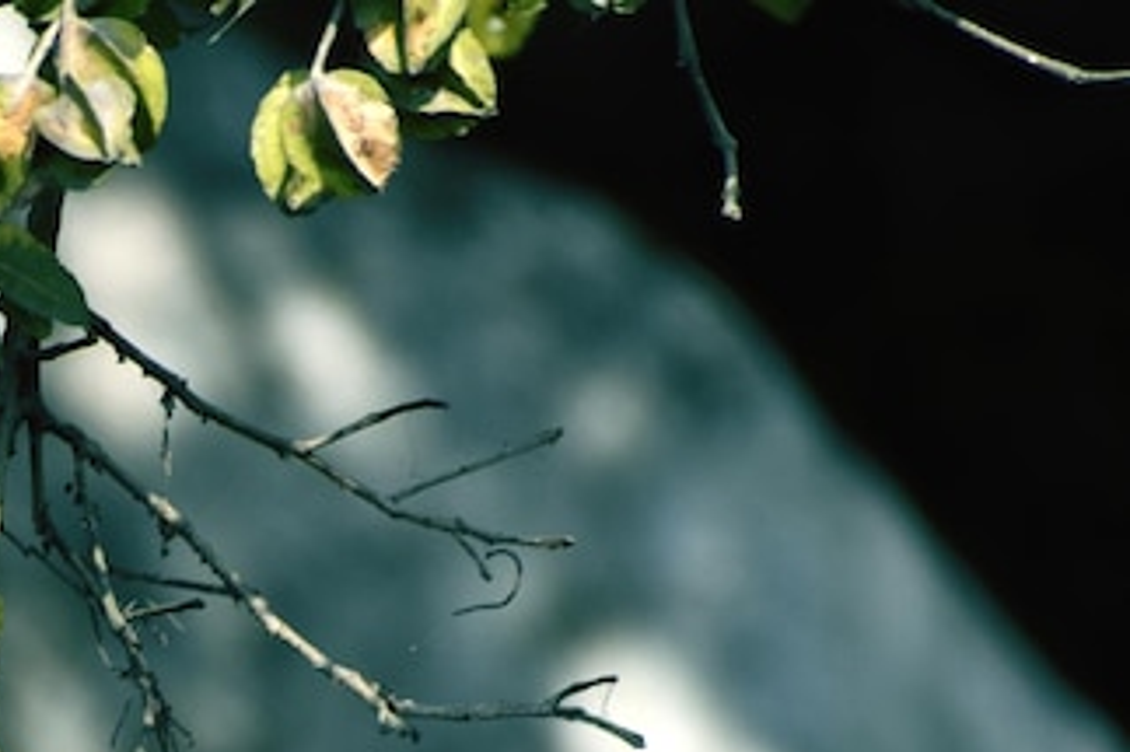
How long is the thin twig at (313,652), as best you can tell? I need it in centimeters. It comes to about 11.6 centimeters.
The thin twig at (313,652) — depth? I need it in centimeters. 77.5 centimeters or so.
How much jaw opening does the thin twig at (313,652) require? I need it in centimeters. Approximately 0.3 centimeters.
